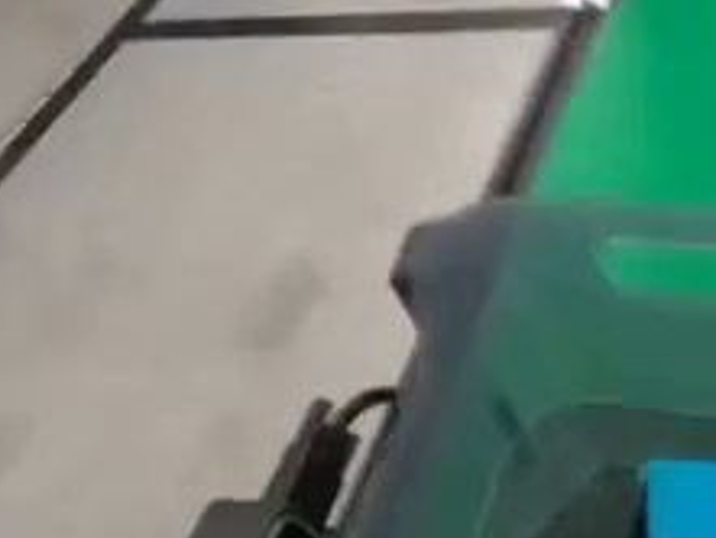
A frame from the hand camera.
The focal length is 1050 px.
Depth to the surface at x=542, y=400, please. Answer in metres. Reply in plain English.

The surface at x=542, y=400 has a depth from the camera of 0.308 m.

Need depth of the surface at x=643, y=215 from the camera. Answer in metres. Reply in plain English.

Seen from the camera, the surface at x=643, y=215 lies at a depth of 0.256 m.

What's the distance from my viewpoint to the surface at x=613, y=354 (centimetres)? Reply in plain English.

The camera sees the surface at x=613, y=354 at a depth of 29.0 cm.

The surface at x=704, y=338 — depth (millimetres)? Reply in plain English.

The depth of the surface at x=704, y=338 is 270 mm.

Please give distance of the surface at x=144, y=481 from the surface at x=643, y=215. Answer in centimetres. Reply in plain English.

distance from the surface at x=144, y=481 to the surface at x=643, y=215 is roughly 137.5 cm

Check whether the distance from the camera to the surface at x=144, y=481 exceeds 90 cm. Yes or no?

Yes.

